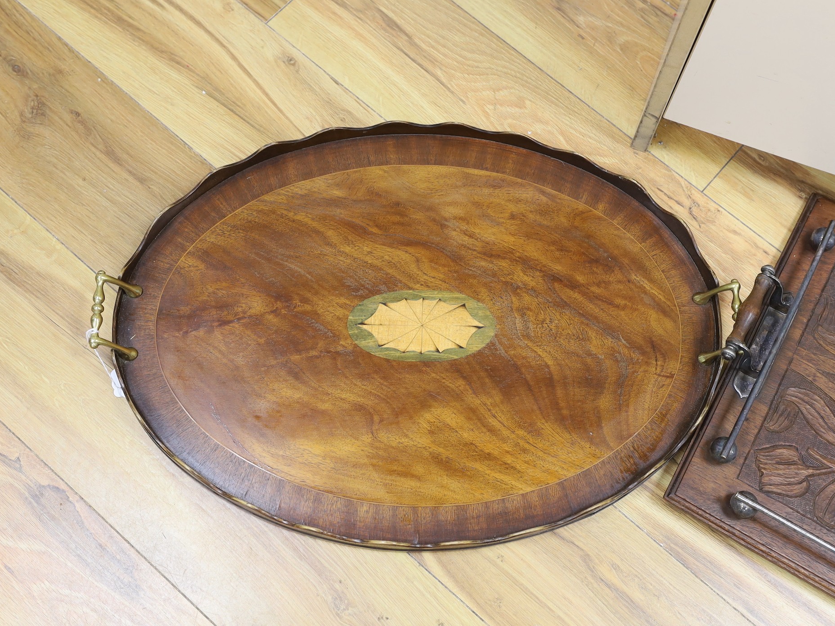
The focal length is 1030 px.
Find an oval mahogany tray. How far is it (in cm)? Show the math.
Pixel: (415, 337)
Endpoints: (118, 332), (712, 342)
Size in the image = sqrt((712 - 118)^2 + (342 - 332)^2) = 594 px
Physical size ≈ 58.9 cm
Distance = focal length * physical size / size in the image = 1030 * 58.9 / 594 = 102.1 cm
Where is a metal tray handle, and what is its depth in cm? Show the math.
Pixel: (100, 308)
Endpoints: (102, 269), (112, 349)
Size in the image = sqrt((112 - 102)^2 + (349 - 269)^2) = 81 px
Physical size ≈ 7.5 cm
Distance = focal length * physical size / size in the image = 1030 * 7.5 / 81 = 95.4 cm
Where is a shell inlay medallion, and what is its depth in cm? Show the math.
Pixel: (422, 325)
Endpoints: (348, 325), (494, 325)
Size in the image = 494 - 348 = 146 px
Physical size ≈ 14.6 cm
Distance = focal length * physical size / size in the image = 1030 * 14.6 / 146 = 103.0 cm
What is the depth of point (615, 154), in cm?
121.3
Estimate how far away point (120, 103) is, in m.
1.19
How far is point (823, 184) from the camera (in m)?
1.21
